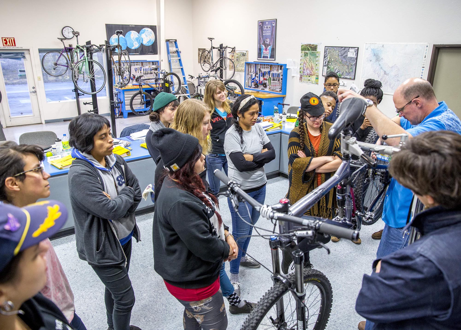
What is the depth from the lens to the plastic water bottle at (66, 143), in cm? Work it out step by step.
Edge pixels: (63, 133), (67, 149)
True span across the view ≈ 20.2 cm
Span in the image = √((67 − 63)² + (149 − 133)²) = 16 px
Focal length ≈ 310 px
Distance = focal length × true span / span in the image = 310 × 20.2 / 16 = 391.4 cm
